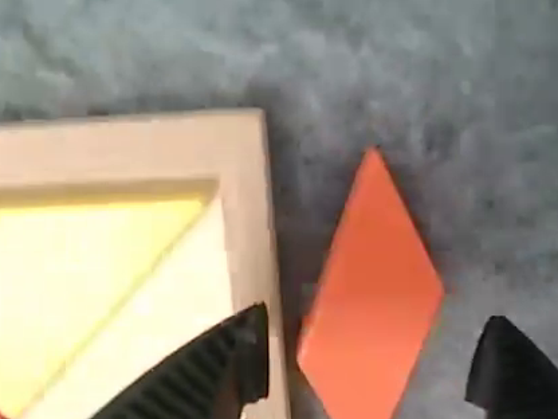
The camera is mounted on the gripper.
(1) In this picture, how far from the camera is the orange parallelogram near (369, 300) (centimetres)?
Solution: 12.9
(2) Now find how far the orange parallelogram near (369, 300) is from the surface at (35, 133). (Unit: centimetres)
Solution: 7.6
(3) Tell me the distance from the viewpoint to the surface at (282, 386). (Unit: centimetres)
Solution: 14.1
